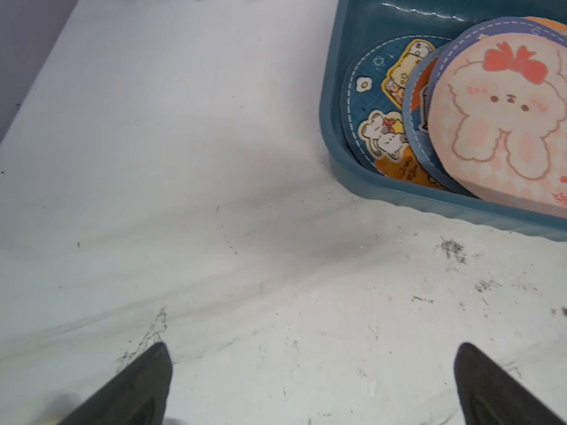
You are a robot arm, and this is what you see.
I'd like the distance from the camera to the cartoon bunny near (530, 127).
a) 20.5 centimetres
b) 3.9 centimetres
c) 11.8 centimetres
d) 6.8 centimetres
a) 20.5 centimetres

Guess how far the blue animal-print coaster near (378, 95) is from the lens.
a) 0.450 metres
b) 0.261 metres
b) 0.261 metres

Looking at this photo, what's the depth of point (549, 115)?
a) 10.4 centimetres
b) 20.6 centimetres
b) 20.6 centimetres

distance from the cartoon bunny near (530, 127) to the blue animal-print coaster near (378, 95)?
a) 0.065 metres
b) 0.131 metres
b) 0.131 metres

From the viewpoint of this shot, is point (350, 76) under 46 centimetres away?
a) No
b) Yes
b) Yes

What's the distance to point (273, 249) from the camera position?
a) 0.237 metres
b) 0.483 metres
a) 0.237 metres

